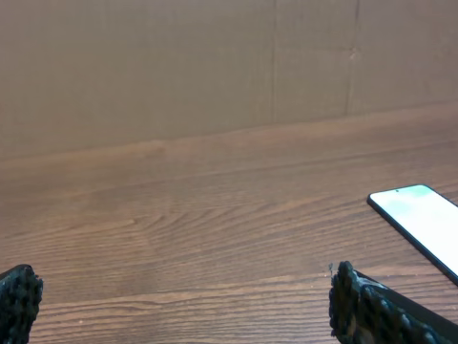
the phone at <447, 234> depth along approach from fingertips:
7.0 inches
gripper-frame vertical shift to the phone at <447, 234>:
4.7 inches down
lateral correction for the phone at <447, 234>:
Right
